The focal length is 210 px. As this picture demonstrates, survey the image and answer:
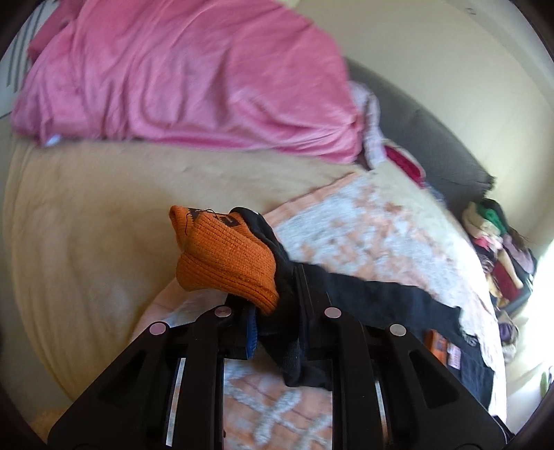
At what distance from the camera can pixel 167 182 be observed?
23.3 cm

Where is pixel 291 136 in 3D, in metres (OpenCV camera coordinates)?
(0.028, -0.159, 0.380)

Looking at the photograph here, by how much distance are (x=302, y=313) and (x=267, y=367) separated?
0.096 metres

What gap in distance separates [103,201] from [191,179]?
12.0cm

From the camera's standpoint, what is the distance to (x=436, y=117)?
1.489m

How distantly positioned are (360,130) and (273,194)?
525 mm

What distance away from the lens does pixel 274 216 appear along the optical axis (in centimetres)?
26.7

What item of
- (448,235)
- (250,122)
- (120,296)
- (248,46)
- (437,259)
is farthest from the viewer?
(448,235)

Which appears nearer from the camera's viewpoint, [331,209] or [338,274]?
[338,274]

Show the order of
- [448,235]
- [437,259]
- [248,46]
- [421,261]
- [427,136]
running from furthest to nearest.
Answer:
1. [427,136]
2. [448,235]
3. [437,259]
4. [421,261]
5. [248,46]

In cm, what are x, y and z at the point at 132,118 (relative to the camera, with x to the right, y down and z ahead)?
(-19.6, -13.9, 21.6)

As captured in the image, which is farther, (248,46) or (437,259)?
(437,259)

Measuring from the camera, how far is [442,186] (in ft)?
5.015

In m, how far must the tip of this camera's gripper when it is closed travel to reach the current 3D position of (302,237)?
0.138

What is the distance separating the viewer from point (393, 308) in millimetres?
225

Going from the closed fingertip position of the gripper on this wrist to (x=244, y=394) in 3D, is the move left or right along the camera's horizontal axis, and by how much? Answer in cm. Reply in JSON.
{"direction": "left", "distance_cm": 2.2}

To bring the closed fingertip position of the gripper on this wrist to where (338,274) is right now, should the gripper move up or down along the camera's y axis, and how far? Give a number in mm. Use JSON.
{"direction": "down", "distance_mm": 28}

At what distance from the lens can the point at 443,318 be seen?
257mm

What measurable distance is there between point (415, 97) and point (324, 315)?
93.90 inches

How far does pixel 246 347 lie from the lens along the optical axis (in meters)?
0.063

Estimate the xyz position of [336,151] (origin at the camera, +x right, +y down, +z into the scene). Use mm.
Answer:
(172, -199, 574)

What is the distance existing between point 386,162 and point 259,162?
107.4 centimetres

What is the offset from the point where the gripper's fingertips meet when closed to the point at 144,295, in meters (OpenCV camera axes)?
(-0.099, 0.021, 0.001)

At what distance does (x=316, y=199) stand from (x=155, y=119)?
283 millimetres

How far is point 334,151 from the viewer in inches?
22.51

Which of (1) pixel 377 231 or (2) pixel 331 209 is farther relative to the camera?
(1) pixel 377 231

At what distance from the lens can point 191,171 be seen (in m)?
0.271
